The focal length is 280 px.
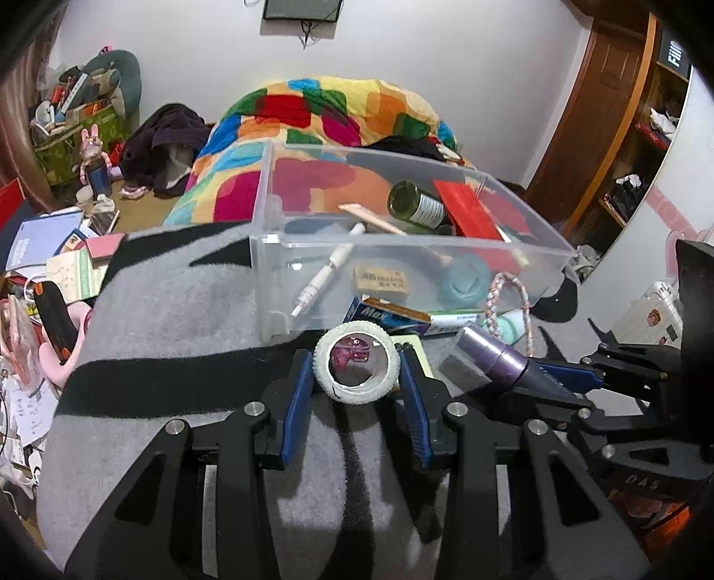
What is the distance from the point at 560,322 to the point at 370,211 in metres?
0.24

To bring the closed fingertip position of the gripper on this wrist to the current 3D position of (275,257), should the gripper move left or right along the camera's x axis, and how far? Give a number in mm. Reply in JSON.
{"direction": "left", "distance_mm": 37}

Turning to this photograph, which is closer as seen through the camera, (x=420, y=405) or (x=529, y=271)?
(x=420, y=405)

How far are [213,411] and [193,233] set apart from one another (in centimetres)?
17.6

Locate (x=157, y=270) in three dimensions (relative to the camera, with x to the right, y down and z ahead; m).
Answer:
(-0.159, -0.014, 0.176)

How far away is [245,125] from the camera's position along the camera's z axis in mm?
577

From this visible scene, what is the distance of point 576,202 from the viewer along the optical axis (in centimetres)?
152.8

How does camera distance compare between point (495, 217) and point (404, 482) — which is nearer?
point (404, 482)

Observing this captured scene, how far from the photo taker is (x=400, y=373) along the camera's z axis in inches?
4.44

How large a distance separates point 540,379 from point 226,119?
0.83 m

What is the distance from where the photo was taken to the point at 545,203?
186.1 cm

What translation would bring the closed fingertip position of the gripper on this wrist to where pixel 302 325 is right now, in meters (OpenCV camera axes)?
(-0.033, -0.012, 0.033)

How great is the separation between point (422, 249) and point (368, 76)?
1.69 metres

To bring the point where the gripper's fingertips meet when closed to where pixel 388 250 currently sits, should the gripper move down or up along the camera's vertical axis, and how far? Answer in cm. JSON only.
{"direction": "up", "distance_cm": 5.3}

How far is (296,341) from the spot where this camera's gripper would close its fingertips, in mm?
49

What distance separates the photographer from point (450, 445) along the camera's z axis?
2.56 inches

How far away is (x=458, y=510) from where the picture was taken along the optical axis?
0.04 metres

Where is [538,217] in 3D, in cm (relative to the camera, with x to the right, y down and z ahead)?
(18.2, -7.0, 22.5)

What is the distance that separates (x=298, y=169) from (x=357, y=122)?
633 millimetres

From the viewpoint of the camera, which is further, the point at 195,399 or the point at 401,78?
the point at 401,78

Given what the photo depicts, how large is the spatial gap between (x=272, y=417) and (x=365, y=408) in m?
0.08

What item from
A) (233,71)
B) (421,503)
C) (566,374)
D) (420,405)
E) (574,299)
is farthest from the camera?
(233,71)

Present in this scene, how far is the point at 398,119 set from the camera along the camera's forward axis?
2.477ft

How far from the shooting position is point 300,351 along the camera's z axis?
0.11 m

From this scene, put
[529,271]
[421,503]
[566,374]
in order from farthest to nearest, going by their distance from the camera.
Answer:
[529,271], [566,374], [421,503]

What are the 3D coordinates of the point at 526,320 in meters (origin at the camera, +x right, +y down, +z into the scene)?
(0.123, 0.024, 0.172)

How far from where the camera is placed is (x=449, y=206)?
0.26m
